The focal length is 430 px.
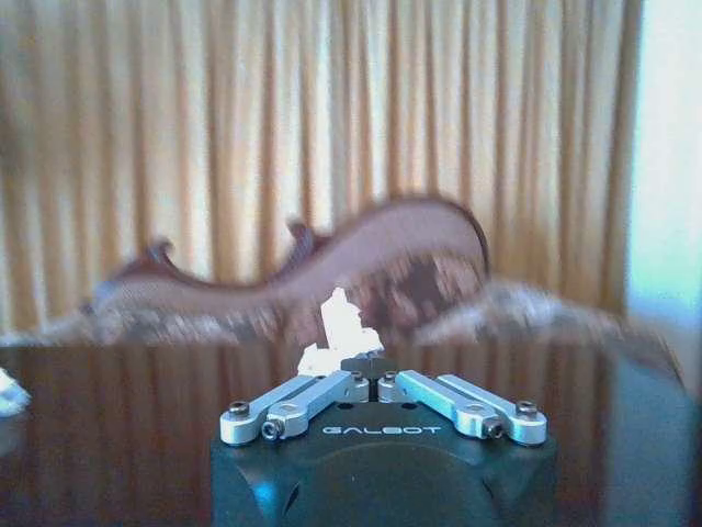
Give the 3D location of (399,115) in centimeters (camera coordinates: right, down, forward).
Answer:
(28.1, -80.3, 228.9)

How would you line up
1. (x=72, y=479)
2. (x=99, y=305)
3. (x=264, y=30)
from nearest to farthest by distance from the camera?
(x=72, y=479)
(x=99, y=305)
(x=264, y=30)

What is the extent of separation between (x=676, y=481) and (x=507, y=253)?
7.203ft

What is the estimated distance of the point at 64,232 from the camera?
7.377 feet

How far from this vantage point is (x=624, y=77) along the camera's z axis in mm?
2284

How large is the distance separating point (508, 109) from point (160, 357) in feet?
7.46

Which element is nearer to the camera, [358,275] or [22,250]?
[358,275]

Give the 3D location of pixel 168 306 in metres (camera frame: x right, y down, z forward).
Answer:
(-0.678, 0.155, 1.622)

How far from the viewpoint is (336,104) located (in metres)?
2.23

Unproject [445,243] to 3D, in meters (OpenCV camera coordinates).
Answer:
(0.399, -0.093, 1.736)

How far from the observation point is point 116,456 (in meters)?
0.34

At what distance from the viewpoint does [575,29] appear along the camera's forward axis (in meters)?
2.26

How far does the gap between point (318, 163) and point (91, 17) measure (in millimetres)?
1344

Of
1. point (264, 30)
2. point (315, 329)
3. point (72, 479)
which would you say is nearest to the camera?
point (72, 479)

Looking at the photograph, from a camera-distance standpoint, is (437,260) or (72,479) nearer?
(72,479)

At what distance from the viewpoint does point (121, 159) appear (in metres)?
2.22

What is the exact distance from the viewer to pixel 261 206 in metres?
2.28

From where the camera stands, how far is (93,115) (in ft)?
7.17

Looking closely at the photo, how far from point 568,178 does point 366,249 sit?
136.3 cm

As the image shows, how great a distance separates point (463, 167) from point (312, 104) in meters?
0.87

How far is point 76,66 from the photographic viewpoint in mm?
2153

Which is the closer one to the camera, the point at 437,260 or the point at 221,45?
the point at 437,260

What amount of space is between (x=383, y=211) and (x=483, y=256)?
0.46 metres
